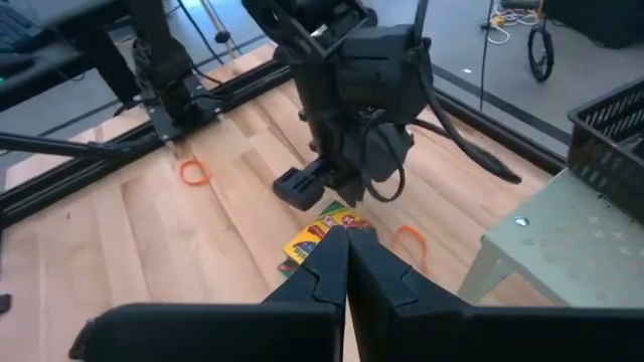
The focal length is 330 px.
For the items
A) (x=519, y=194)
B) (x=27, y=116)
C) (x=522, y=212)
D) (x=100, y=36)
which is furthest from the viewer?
(x=27, y=116)

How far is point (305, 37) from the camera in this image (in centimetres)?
26.4

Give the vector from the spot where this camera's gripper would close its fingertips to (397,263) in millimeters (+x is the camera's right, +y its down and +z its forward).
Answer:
(8, 0, -33)

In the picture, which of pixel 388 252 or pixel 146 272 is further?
pixel 146 272

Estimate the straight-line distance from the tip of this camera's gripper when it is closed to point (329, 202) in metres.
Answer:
0.359

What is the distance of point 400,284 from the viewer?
0.216 ft

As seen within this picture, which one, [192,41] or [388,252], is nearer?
[388,252]

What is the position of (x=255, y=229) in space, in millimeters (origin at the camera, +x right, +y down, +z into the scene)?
(-91, 66, 463)

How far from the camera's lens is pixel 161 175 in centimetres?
57.0

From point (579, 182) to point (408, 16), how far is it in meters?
2.702

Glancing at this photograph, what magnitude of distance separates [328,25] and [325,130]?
0.320ft

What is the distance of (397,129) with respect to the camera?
32.1 centimetres

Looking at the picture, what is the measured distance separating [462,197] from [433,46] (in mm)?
2097

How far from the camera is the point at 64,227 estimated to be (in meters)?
0.531

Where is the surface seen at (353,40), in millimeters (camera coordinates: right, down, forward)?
(28, -117, 266)

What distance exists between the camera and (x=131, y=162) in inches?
23.90

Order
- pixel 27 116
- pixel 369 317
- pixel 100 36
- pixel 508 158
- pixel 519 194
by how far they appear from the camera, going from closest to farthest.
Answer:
pixel 369 317 → pixel 519 194 → pixel 508 158 → pixel 100 36 → pixel 27 116

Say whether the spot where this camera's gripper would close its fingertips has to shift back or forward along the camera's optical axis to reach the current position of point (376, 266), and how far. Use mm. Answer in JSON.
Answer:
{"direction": "back", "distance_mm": 35}

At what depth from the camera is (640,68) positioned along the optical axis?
172.6 centimetres

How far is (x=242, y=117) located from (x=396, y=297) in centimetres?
62.2

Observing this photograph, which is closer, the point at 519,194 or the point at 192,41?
the point at 519,194

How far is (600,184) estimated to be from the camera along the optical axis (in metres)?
0.234

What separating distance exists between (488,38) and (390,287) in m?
2.555

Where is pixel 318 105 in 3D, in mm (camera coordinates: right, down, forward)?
(-1, -76, 317)

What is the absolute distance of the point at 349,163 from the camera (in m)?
0.348

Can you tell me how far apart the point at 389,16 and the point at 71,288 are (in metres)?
2.778

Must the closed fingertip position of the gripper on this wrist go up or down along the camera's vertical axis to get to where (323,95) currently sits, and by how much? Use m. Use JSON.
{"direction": "up", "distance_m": 0.102}
